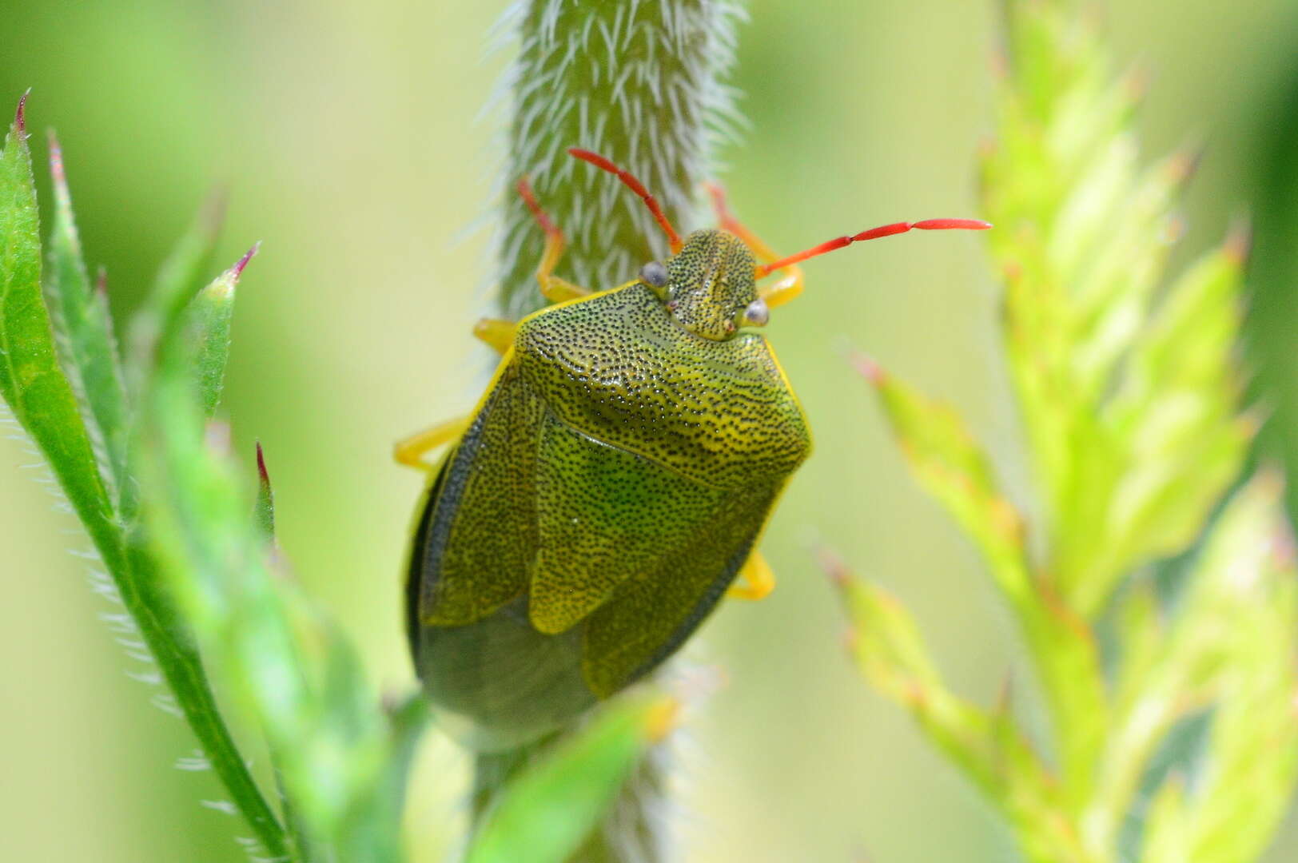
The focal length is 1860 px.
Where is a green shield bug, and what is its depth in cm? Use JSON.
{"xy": [603, 476], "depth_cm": 3.6}
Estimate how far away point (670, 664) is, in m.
0.038
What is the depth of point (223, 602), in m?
0.021
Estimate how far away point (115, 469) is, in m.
0.025
